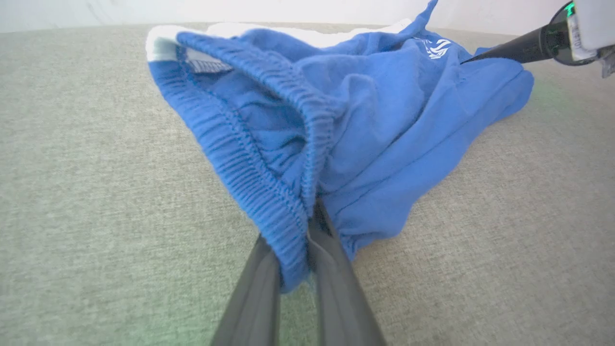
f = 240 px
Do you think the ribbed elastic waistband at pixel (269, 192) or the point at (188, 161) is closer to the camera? the ribbed elastic waistband at pixel (269, 192)
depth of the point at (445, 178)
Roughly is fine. approx. 15 cm
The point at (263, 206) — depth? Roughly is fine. approx. 8 cm
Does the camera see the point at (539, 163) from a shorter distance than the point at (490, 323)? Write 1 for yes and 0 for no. 0
